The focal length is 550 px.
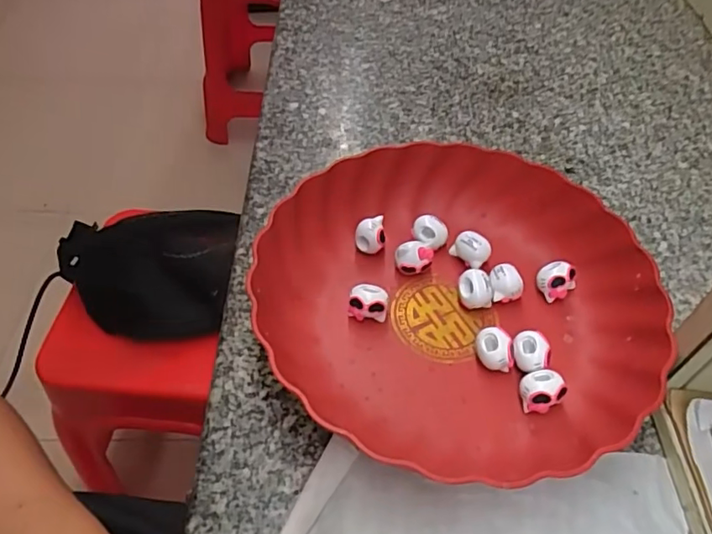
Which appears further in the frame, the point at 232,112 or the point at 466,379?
the point at 232,112

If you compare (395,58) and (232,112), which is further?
(232,112)

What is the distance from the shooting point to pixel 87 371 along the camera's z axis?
24.39 inches

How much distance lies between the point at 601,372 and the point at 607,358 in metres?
0.011

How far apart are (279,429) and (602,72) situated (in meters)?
0.503

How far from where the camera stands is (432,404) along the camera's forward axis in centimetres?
32.3

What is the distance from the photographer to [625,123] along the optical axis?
0.522 m

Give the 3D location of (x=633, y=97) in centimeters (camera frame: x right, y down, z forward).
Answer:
(27.9, -17.0, 55.3)

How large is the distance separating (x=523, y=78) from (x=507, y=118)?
3.10 inches

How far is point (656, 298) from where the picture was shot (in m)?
0.328

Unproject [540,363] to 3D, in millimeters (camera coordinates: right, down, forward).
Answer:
(110, 58, 328)

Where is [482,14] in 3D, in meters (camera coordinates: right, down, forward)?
(0.151, -0.301, 0.658)

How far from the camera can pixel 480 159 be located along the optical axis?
411mm

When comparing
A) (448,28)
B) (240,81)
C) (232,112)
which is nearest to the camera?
(448,28)

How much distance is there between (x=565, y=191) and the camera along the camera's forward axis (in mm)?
390

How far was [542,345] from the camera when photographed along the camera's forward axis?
1.086 ft

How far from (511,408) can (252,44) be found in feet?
6.331

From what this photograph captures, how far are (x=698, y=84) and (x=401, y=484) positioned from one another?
529 millimetres

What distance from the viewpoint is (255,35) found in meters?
1.970

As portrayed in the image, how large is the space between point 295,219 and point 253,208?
0.234 ft

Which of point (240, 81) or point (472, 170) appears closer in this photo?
point (472, 170)

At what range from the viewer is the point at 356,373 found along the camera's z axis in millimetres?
337

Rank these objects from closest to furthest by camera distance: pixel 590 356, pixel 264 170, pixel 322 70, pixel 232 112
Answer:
pixel 590 356, pixel 264 170, pixel 322 70, pixel 232 112
